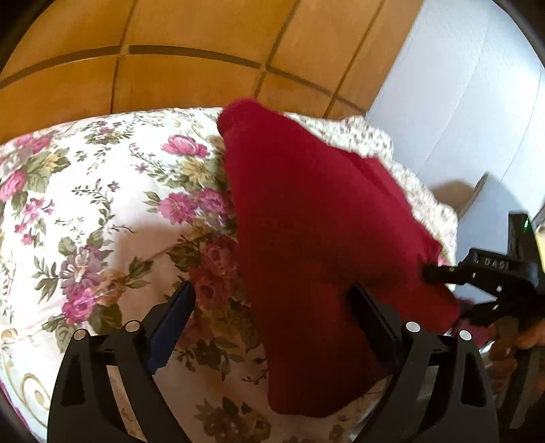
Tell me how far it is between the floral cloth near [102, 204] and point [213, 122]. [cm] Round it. About 28 centimetres.
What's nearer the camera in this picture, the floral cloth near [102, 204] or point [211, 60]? The floral cloth near [102, 204].
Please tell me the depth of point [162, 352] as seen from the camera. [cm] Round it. About 7 centimetres.
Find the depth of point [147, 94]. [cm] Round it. About 35 centimetres.
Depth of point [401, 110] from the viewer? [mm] About 861 millimetres.
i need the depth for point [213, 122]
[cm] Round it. About 35 centimetres.
